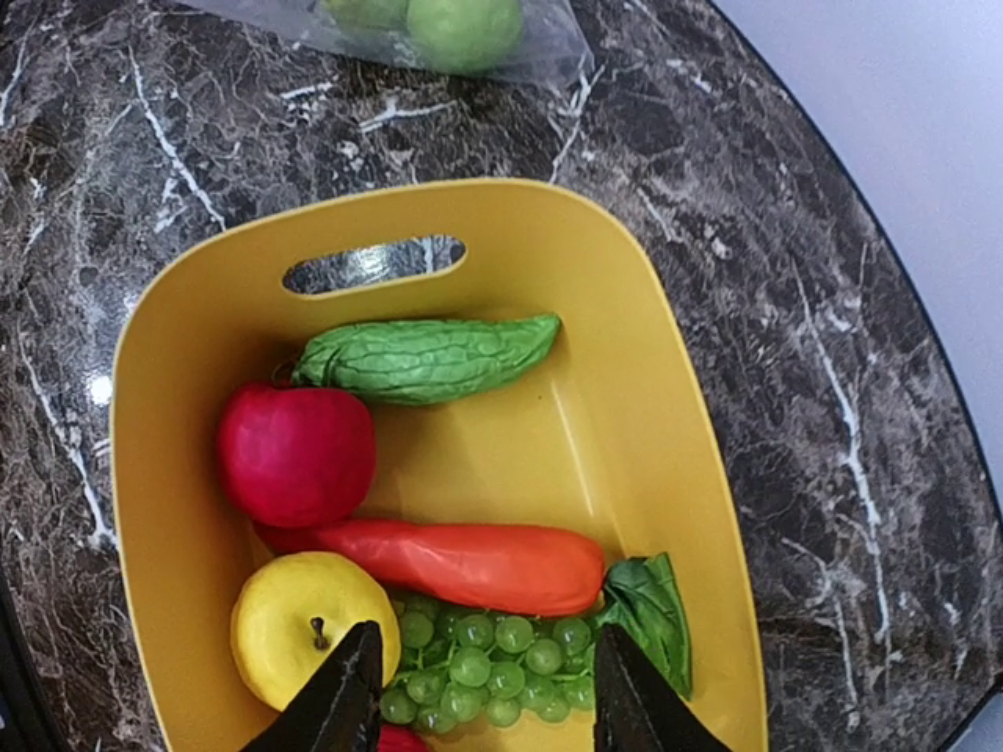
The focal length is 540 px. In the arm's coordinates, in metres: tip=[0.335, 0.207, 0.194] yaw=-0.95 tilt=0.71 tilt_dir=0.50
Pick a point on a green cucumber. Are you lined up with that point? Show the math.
Green cucumber: at (392, 361)
Where the gripper would land if lowered vertically: (460, 571)
Offset right in the image ≈ -0.032 m
Offset up in the image ≈ 0.098 m
Image right, in the arm's axes = (cos(yaw), sin(yaw)) = (cos(-0.95), sin(-0.95)) = (0.582, -0.813)
Image up, in the arm's axes = (-sin(yaw), cos(yaw)) = (0.813, 0.582)
Move = offset right × image right + offset up × image up = -0.032 × (0.582, -0.813) + 0.098 × (0.813, 0.582) = (0.061, 0.083) m
New position = tip + move = (0.335, 0.207) + (0.061, 0.083) = (0.396, 0.290) m
Length of the move = √(0.061² + 0.083²) = 0.103 m
Lined up (within 0.02 m)? 0.103 ≥ 0.02, so no
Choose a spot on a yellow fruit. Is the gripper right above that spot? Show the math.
Yellow fruit: at (301, 588)
Where the gripper would land if lowered vertically: (460, 571)
Offset right in the image ≈ -0.064 m
Offset up in the image ≈ -0.006 m
Image right, in the arm's axes = (cos(yaw), sin(yaw)) = (cos(-0.95), sin(-0.95)) = (0.582, -0.813)
Image up, in the arm's axes = (-sin(yaw), cos(yaw)) = (0.813, 0.582)
Move = offset right × image right + offset up × image up = -0.064 × (0.582, -0.813) + (-0.006) × (0.813, 0.582) = (-0.042, 0.049) m
New position = tip + move = (0.335, 0.207) + (-0.042, 0.049) = (0.293, 0.256) m
Length of the move = √((-0.042)² + 0.049²) = 0.065 m
Lined up (within 0.02 m)? 0.065 ≥ 0.02, so no
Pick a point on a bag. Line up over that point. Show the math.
Bag: at (506, 39)
Where the gripper would land if lowered vertically: (460, 571)
Offset right in the image ≈ 0.028 m
Offset up in the image ≈ 0.321 m
Image right, in the arm's axes = (cos(yaw), sin(yaw)) = (cos(-0.95), sin(-0.95)) = (0.582, -0.813)
Image up, in the arm's axes = (-sin(yaw), cos(yaw)) = (0.813, 0.582)
Move = offset right × image right + offset up × image up = 0.028 × (0.582, -0.813) + 0.321 × (0.813, 0.582) = (0.277, 0.164) m
New position = tip + move = (0.335, 0.207) + (0.277, 0.164) = (0.612, 0.371) m
Length of the move = √(0.277² + 0.164²) = 0.322 m
Lined up before the move (within 0.02 m)? 0.322 ≥ 0.02, so no
